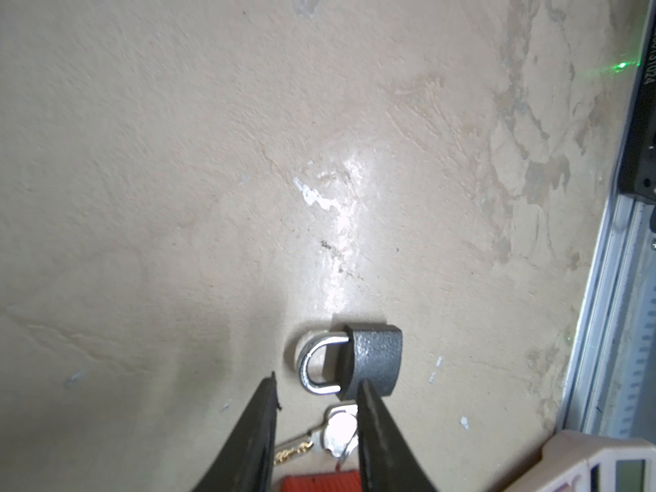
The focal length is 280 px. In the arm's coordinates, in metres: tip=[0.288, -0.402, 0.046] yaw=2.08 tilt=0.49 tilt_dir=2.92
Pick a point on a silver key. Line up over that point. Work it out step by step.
Silver key: pixel (338, 427)
Spot straight below the gripper: (293, 355)
Gap right in the image ≈ 0.024 m
Gap up in the image ≈ -0.043 m
Image right, in the arm's axes = (cos(yaw), sin(yaw)) = (cos(2.08), sin(2.08)) = (-0.487, 0.873)
Image up, in the arm's axes = (-sin(yaw), cos(yaw)) = (-0.873, -0.487)
Move = gap right * image right + gap up * image up = 0.024 * (-0.487, 0.873) + (-0.043) * (-0.873, -0.487) = (0.026, 0.042) m
New position = tip + move = (0.288, -0.402) + (0.026, 0.042) = (0.314, -0.360) m
Distance to move = sqrt(0.026^2 + 0.042^2) = 0.049 m
Already lined up (within 0.02 m)? 0.049 >= 0.02, so no
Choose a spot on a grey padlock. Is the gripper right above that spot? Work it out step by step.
Grey padlock: pixel (373, 361)
Spot straight below the gripper: (293, 355)
Gap right in the image ≈ 0.036 m
Gap up in the image ≈ -0.006 m
Image right, in the arm's axes = (cos(yaw), sin(yaw)) = (cos(2.08), sin(2.08)) = (-0.487, 0.873)
Image up, in the arm's axes = (-sin(yaw), cos(yaw)) = (-0.873, -0.487)
Move = gap right * image right + gap up * image up = 0.036 * (-0.487, 0.873) + (-0.006) * (-0.873, -0.487) = (-0.012, 0.034) m
New position = tip + move = (0.288, -0.402) + (-0.012, 0.034) = (0.276, -0.368) m
Distance to move = sqrt((-0.012)^2 + 0.034^2) = 0.036 m
Lined up (within 0.02 m)? 0.036 >= 0.02, so no
